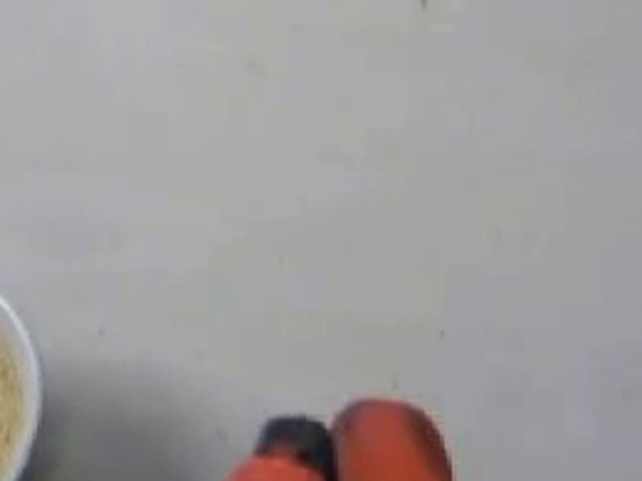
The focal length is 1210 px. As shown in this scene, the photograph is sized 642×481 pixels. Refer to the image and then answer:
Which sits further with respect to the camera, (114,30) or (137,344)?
(114,30)

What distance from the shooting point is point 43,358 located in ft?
1.409

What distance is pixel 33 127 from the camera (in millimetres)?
502

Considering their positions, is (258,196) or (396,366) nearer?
(396,366)

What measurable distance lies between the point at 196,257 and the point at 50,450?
89 mm

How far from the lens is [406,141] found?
0.483m

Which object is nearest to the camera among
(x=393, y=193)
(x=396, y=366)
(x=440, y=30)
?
(x=396, y=366)

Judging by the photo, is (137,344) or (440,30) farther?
(440,30)

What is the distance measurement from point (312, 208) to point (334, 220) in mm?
11

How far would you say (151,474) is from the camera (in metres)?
0.398

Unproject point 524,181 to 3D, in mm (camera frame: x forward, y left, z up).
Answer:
(466, -78, 23)

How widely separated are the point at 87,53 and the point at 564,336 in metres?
0.244

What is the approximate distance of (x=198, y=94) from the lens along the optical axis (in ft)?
1.665

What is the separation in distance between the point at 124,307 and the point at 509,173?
0.507 ft

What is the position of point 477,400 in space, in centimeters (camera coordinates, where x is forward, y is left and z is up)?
(40.6, -5.2, -5.3)

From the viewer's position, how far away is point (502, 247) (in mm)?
446

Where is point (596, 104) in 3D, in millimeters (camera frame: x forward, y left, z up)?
(489, -111, 55)

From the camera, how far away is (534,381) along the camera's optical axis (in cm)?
41.0

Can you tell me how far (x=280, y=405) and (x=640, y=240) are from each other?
145 mm

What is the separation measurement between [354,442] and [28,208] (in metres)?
0.381

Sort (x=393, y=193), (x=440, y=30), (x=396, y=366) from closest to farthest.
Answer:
(x=396, y=366) → (x=393, y=193) → (x=440, y=30)

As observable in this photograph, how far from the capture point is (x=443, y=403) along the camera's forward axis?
16.01 inches

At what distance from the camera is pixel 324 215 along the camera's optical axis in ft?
1.513
